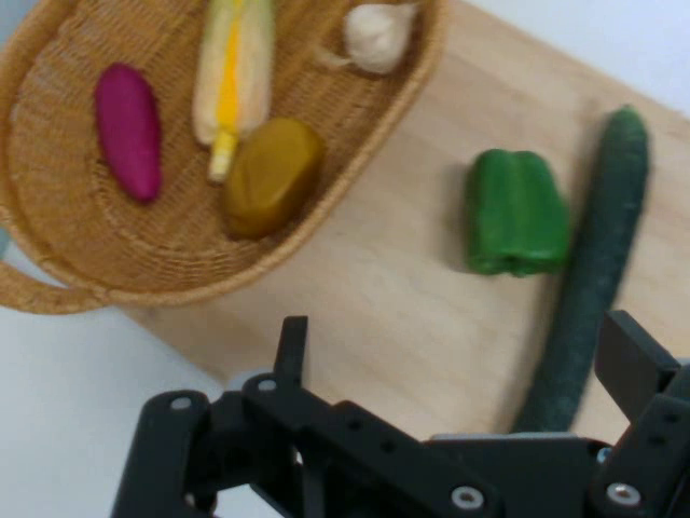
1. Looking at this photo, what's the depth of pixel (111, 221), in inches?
19.7 inches
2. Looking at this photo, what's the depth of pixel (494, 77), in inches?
20.0 inches
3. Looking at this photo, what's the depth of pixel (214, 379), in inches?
18.6 inches
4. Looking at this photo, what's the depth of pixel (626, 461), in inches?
4.0 inches
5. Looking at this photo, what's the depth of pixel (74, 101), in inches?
20.5 inches
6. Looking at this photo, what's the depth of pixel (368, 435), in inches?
4.4 inches
